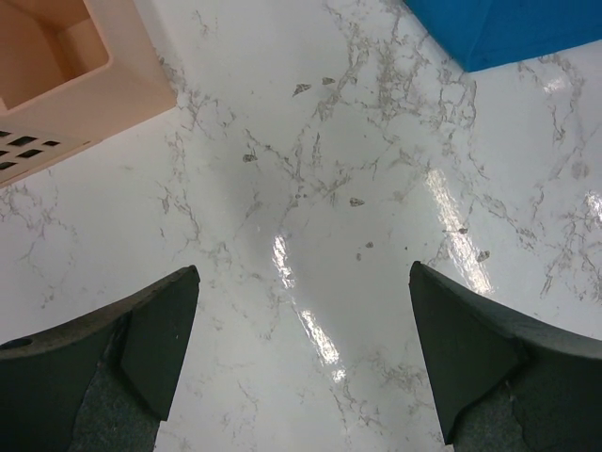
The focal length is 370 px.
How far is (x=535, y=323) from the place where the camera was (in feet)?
0.284

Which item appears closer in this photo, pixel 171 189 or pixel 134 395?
pixel 134 395

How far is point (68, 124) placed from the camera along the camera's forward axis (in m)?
0.227

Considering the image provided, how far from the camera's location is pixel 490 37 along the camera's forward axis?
0.255m

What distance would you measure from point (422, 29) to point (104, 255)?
290mm

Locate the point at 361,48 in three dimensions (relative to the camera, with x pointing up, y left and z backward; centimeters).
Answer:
(12.9, -4.0, -26.4)

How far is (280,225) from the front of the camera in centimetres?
27.8

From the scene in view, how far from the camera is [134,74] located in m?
0.204

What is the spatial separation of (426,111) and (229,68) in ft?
0.481

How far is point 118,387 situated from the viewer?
0.086 meters

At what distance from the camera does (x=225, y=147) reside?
273 mm

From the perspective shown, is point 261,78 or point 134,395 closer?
point 134,395

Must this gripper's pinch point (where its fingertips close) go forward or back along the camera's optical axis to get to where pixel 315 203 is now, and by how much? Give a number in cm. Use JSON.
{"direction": "forward", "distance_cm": 12.6}

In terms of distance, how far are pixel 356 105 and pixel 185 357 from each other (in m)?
0.232

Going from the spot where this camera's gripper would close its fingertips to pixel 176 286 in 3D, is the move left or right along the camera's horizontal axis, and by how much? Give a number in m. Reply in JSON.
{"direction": "left", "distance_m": 0.042}

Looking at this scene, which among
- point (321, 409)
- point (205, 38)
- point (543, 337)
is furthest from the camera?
point (321, 409)

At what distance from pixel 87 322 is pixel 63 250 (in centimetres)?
23.6

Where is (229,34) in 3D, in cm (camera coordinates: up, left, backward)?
(14.0, 5.6, -26.5)

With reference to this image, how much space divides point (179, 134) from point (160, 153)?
0.021 meters

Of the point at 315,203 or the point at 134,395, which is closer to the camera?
the point at 134,395

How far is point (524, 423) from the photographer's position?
0.072 meters

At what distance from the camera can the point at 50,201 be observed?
10.99 inches

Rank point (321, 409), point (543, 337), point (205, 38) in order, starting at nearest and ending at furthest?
point (543, 337), point (205, 38), point (321, 409)

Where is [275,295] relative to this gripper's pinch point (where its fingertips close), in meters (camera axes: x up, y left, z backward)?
(-0.033, 0.022, -0.134)

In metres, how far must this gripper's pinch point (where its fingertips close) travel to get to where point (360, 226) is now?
0.135

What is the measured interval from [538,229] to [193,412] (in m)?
0.303

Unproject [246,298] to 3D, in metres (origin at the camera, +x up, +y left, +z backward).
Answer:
(-0.055, 0.046, -0.284)
